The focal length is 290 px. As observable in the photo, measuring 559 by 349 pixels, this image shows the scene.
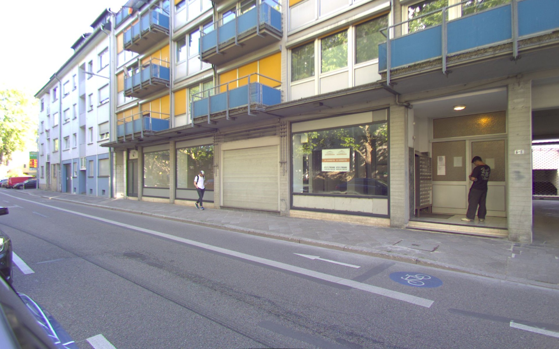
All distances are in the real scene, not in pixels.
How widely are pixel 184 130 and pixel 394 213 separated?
964 cm

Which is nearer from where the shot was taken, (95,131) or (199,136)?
(199,136)

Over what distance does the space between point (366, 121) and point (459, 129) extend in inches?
120

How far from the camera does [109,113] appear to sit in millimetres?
21833

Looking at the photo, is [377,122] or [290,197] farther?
[290,197]

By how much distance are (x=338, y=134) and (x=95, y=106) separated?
2217cm

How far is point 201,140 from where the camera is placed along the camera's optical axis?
1417cm

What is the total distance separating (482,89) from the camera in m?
6.86

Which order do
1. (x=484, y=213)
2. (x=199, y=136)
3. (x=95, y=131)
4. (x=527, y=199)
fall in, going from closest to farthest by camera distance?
(x=527, y=199)
(x=484, y=213)
(x=199, y=136)
(x=95, y=131)

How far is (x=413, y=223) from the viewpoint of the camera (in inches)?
309

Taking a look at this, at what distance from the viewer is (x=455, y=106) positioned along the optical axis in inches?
313

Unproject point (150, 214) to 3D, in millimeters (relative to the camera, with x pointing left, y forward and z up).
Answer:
(5391, 12608, -1725)

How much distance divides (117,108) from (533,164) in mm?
22871

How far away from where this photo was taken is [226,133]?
1255 centimetres

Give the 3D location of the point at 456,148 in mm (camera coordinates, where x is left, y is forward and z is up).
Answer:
(-5686, 9095, 774)

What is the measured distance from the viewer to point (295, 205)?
33.8 feet

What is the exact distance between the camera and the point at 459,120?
9.03 meters

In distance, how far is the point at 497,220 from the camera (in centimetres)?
843

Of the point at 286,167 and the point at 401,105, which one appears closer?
the point at 401,105

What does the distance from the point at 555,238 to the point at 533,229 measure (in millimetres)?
563

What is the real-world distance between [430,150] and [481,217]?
2.69 metres

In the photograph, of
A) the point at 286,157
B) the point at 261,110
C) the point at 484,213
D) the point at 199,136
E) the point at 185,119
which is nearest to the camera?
the point at 484,213

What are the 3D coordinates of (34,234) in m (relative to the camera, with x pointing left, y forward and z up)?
(6.83, 8.25, -1.68)
